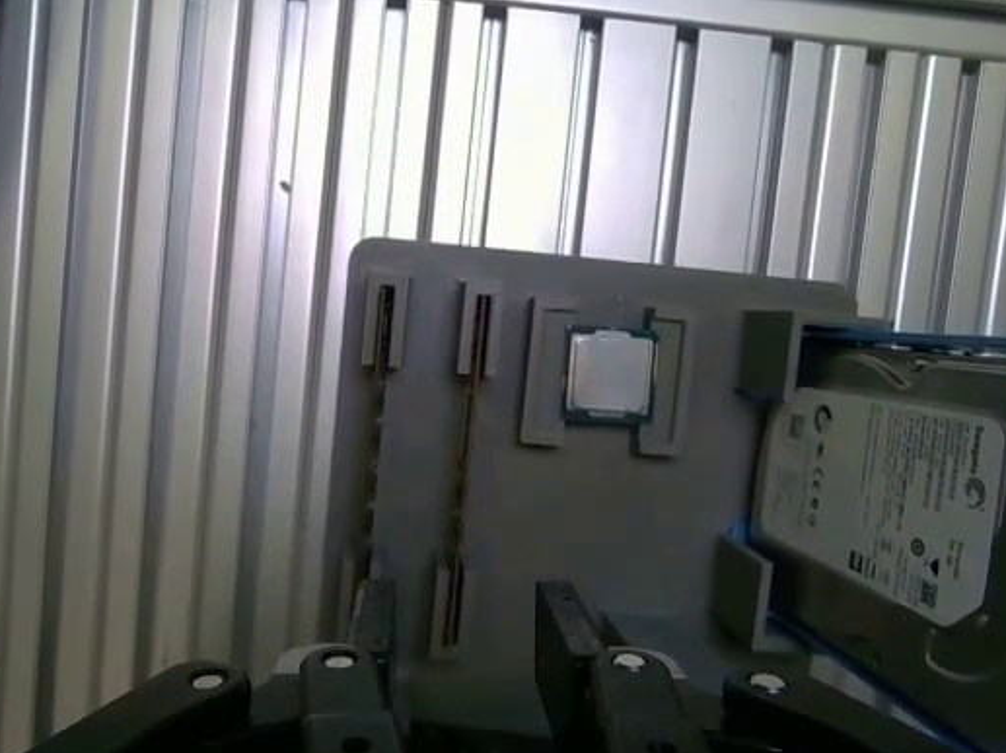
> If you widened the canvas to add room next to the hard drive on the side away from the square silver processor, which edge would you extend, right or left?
right
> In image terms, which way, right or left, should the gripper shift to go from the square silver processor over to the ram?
left
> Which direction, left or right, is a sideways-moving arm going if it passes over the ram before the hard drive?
right
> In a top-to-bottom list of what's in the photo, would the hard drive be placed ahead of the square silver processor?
no
